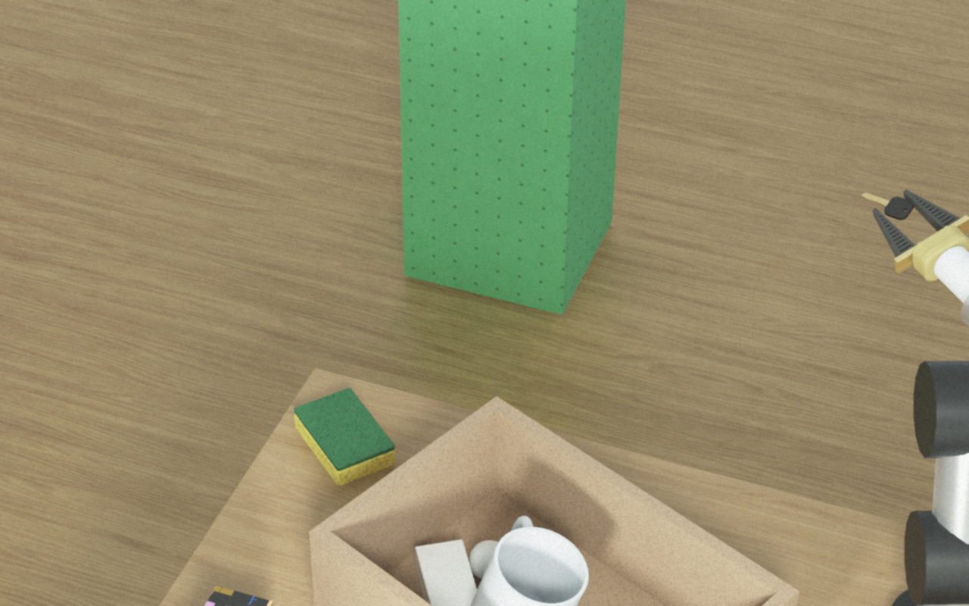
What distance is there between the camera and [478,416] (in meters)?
2.040

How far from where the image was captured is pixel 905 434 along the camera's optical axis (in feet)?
10.627

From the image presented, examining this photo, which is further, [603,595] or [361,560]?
[603,595]

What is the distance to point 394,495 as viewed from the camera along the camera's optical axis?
197.6 cm

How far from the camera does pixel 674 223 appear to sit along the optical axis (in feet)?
11.977

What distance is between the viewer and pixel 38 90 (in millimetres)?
3953

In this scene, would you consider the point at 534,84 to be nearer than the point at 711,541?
No

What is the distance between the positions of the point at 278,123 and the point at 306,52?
0.812ft

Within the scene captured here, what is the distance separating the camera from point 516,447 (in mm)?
2056

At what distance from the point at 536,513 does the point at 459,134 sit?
4.258 feet

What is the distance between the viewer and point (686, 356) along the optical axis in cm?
337.7

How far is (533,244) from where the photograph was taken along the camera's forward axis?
132.89 inches

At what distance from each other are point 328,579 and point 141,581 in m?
1.118

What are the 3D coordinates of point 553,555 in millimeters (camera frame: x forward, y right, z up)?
(1937, 66, -241)

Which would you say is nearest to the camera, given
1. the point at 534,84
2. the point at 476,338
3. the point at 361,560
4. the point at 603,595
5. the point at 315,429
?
the point at 361,560

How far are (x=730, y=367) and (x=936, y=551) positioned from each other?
151.6 cm

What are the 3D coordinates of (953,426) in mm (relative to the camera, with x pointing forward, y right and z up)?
(1803, 417, -109)
